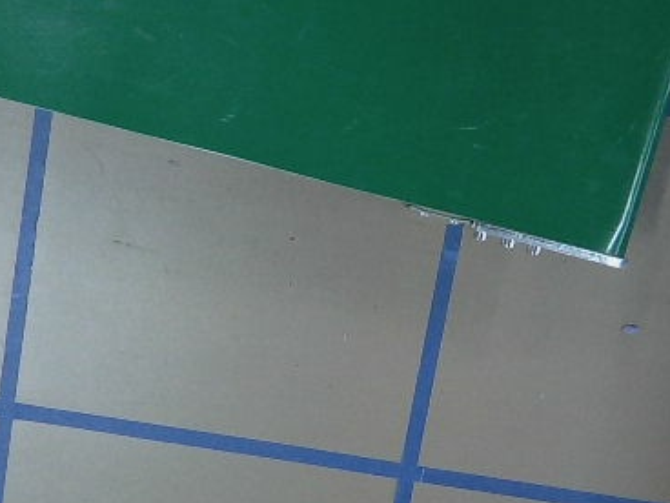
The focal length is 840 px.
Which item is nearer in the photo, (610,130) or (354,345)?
(610,130)

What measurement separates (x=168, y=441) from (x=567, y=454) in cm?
24.1

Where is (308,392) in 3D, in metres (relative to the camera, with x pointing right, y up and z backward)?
(-0.016, -0.084, -0.506)

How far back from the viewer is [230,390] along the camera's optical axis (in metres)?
0.506

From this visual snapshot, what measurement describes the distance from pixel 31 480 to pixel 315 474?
172 mm

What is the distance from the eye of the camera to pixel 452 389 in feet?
1.659

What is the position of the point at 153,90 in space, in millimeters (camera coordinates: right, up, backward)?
(-89, 79, -410)

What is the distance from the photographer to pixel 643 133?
412 millimetres

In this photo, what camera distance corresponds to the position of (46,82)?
41.0cm

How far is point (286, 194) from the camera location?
0.488 meters

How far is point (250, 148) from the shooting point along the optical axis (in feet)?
1.355

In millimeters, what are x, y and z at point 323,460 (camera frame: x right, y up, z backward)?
(-7, -126, -513)

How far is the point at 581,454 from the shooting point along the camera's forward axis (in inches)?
20.16

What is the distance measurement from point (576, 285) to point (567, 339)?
0.033m

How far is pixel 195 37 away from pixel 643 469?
0.364 metres

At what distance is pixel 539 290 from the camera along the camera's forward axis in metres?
0.496

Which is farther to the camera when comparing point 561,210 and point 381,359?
point 381,359

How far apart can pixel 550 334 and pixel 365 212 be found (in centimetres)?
13.2

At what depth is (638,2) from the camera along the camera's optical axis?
1.318 ft

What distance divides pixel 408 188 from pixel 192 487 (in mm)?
236
